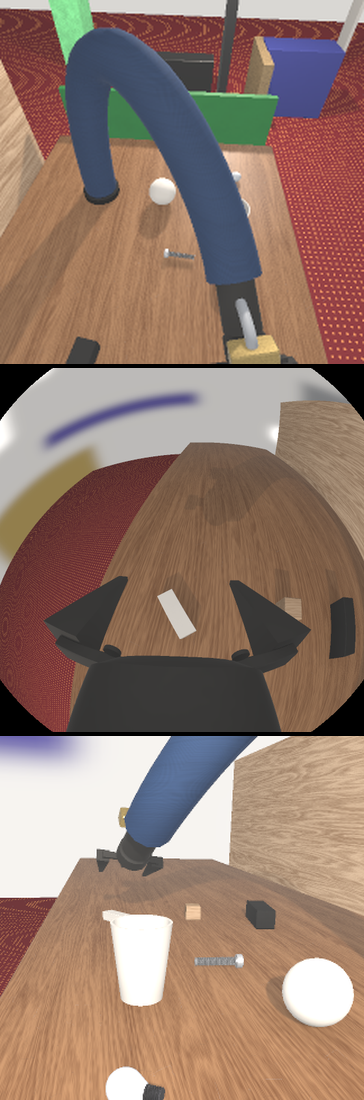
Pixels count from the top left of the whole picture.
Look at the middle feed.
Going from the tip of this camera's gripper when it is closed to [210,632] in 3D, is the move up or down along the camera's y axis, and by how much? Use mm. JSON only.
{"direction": "down", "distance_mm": 80}

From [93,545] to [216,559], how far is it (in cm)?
157.0

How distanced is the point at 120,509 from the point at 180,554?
72.62 inches

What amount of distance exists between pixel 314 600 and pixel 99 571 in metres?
1.419

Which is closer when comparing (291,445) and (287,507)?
(287,507)

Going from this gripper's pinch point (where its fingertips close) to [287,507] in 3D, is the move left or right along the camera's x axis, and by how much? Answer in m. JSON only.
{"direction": "right", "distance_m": 0.289}

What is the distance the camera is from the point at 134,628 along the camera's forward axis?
0.160 meters

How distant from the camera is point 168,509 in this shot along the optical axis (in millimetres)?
309

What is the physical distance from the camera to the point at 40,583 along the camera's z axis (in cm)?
109.3

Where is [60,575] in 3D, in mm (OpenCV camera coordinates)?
(-1412, 290, 1155)

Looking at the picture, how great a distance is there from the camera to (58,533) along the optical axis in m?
1.676

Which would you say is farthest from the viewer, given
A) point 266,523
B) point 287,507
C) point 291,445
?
point 291,445

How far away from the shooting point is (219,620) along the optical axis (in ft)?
0.519

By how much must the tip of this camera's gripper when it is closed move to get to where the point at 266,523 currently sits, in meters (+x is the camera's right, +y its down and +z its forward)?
(0.183, -0.079, 0.158)

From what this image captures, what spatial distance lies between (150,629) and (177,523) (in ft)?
0.661

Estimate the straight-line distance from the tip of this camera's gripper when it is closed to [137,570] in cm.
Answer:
13.7

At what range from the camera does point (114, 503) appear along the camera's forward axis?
1902 mm

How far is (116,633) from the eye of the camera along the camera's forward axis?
0.154m

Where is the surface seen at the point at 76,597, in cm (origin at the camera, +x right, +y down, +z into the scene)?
(-98.7, 44.7, 98.3)

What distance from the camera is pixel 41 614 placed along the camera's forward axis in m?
0.842

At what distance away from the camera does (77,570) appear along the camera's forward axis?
1.176 m

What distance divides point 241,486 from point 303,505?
21.3 cm

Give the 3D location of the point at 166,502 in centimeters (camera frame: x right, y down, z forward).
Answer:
(-4.0, -11.9, 33.2)

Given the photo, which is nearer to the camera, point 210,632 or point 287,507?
point 210,632

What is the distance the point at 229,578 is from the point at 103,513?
2.059m

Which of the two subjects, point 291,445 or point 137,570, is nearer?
point 137,570

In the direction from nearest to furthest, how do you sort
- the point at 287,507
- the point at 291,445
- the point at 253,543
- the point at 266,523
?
1. the point at 253,543
2. the point at 266,523
3. the point at 287,507
4. the point at 291,445
